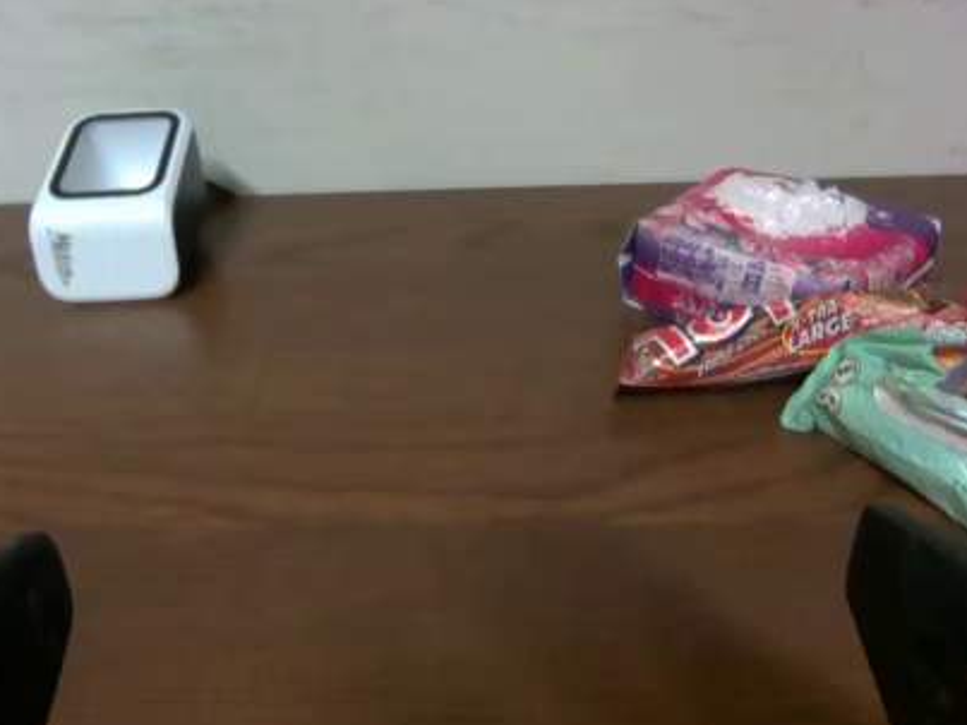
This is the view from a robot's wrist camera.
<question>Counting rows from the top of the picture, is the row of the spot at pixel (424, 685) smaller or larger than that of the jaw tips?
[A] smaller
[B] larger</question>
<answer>B</answer>
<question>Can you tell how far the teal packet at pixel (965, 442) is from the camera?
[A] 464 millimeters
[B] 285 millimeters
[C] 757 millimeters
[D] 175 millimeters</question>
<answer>B</answer>
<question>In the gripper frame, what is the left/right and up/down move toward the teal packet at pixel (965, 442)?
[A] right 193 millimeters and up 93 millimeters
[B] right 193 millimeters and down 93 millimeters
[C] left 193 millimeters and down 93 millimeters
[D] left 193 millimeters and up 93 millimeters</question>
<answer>B</answer>
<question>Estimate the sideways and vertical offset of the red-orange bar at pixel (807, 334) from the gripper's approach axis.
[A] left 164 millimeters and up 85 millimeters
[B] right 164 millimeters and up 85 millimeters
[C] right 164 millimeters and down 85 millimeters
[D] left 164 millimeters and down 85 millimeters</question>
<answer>C</answer>
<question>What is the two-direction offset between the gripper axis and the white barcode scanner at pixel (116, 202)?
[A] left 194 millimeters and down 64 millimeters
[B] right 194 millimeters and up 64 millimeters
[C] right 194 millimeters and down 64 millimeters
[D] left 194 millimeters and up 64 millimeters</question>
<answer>A</answer>
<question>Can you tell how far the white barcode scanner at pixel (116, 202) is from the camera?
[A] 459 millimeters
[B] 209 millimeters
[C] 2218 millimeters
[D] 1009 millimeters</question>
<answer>A</answer>
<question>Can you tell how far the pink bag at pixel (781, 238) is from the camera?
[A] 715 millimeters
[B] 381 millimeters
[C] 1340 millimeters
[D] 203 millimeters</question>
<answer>B</answer>
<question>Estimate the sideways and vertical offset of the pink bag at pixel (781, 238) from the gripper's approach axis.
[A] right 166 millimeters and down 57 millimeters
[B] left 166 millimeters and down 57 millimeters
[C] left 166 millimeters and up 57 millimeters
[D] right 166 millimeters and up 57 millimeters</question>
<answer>A</answer>
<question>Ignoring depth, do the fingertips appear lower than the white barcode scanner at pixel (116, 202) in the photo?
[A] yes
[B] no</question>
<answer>A</answer>
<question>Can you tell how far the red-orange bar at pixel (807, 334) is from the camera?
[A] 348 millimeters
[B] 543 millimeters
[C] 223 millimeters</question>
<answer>A</answer>
